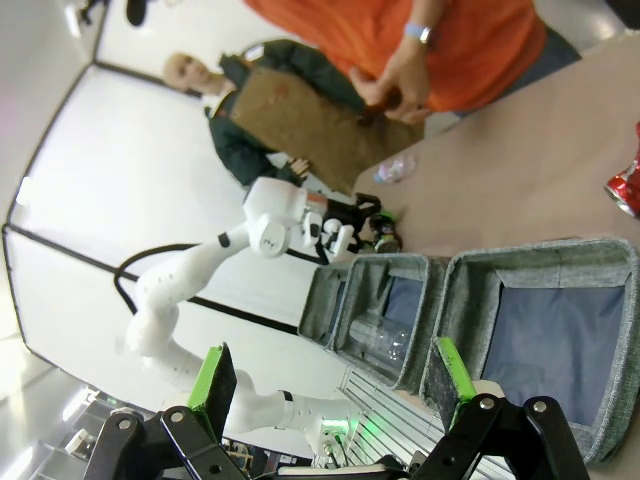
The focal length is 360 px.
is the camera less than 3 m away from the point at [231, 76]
Yes.
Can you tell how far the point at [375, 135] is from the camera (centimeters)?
141.0
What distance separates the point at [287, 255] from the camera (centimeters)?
155.9
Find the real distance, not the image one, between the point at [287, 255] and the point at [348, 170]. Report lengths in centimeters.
44.3
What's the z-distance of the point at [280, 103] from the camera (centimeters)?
130.3
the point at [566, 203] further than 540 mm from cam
No.
